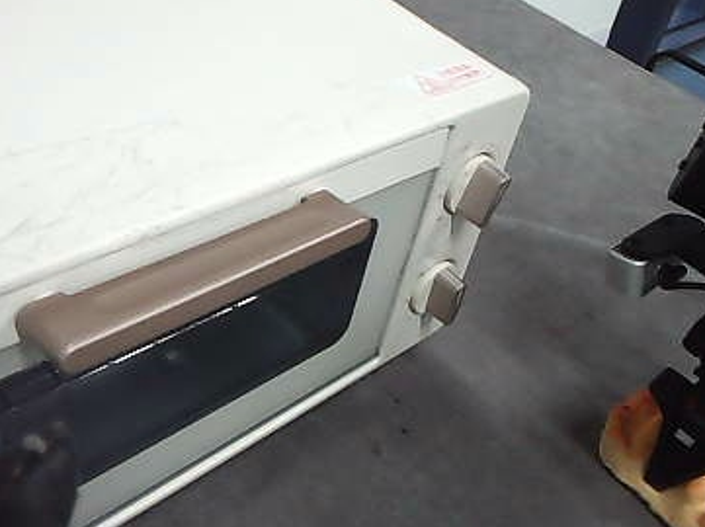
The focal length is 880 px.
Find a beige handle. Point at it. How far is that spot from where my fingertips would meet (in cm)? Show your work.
Where the fingertips would meet: pixel (408, 447), depth ≈ 12.3 cm
Beige handle: pixel (88, 326), depth ≈ 27.8 cm
Ahead = object depth - fingertip depth = 27.8 - 12.3 = 15.5 cm
Right of the fingertips ≈ -9.9 cm
Down from the fingertips ≈ -0.1 cm
Total distance = √(ahead² + right² + down²) = √(15.5² + (-9.9)² + (-0.1)²) = 18.4 cm
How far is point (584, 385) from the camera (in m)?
0.599
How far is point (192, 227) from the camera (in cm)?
31.8
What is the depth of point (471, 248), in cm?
52.2
